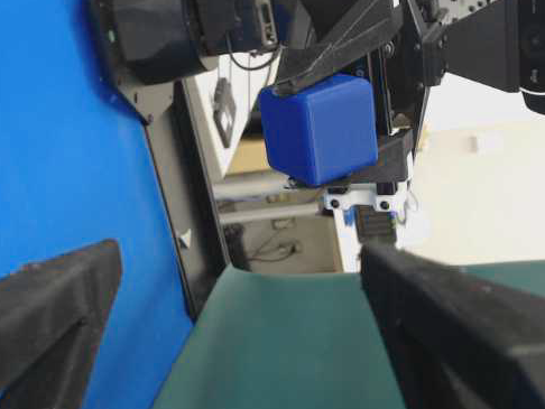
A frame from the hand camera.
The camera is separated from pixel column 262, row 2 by 748mm.
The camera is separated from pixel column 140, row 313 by 748mm.
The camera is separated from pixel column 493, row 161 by 3337mm.
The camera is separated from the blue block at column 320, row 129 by 310mm.
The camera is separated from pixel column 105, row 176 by 701mm.
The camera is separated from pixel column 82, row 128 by 665mm.
